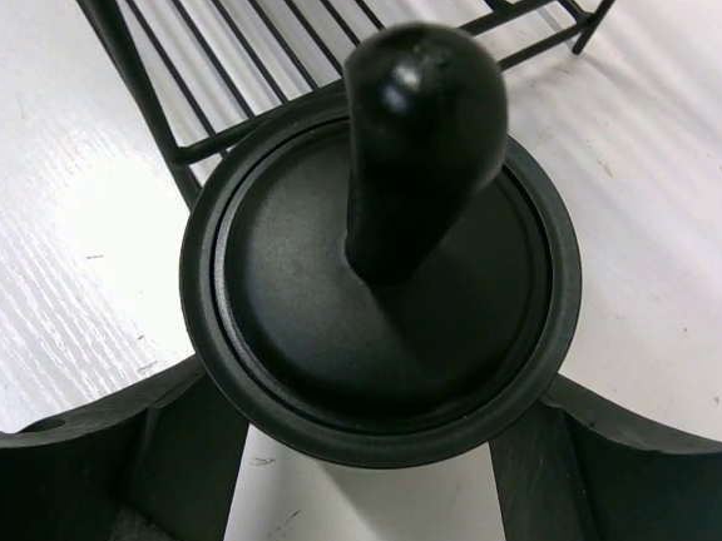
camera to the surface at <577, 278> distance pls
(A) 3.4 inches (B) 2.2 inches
(A) 3.4 inches
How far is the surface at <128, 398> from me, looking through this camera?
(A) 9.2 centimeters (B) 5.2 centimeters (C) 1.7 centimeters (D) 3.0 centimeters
(A) 9.2 centimeters
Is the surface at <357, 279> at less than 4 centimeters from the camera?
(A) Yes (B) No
(B) No
